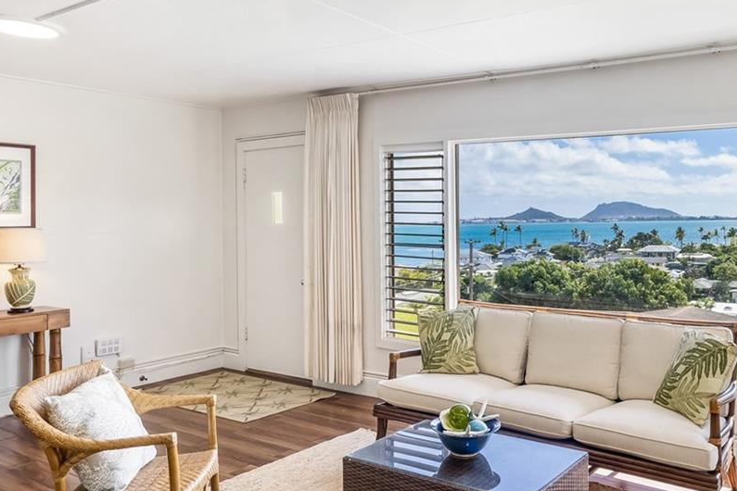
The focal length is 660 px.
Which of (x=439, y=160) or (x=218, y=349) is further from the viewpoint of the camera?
(x=218, y=349)

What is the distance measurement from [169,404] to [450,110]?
3191 mm

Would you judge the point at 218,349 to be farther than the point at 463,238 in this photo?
Yes

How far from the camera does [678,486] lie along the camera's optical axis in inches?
118

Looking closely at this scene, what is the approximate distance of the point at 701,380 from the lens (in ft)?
10.1

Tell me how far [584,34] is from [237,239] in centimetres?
417

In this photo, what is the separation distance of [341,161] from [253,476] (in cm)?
264

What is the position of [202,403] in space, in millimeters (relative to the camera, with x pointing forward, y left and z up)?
(3133, 699, -698)

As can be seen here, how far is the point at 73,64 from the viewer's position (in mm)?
4955

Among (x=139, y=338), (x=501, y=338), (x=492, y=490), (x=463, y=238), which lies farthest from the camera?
(x=139, y=338)

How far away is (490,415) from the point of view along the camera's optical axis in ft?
11.4

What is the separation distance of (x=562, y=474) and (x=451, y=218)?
9.28 feet

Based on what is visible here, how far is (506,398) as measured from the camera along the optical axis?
3539 mm

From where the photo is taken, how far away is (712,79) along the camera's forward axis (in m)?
3.70

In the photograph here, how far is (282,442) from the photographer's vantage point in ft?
15.0

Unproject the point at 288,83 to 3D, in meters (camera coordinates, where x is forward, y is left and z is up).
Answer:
(5.39, 0.58, 1.28)

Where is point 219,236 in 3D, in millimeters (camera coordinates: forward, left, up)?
(6895, 1397, 94)

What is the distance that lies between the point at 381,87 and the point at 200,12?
209 cm

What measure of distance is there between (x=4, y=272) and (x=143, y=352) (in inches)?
50.5

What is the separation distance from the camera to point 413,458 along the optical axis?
9.34 feet

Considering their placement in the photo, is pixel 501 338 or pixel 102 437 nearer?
pixel 102 437

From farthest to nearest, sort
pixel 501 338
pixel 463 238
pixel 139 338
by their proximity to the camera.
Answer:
pixel 139 338, pixel 463 238, pixel 501 338

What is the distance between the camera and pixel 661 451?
113 inches
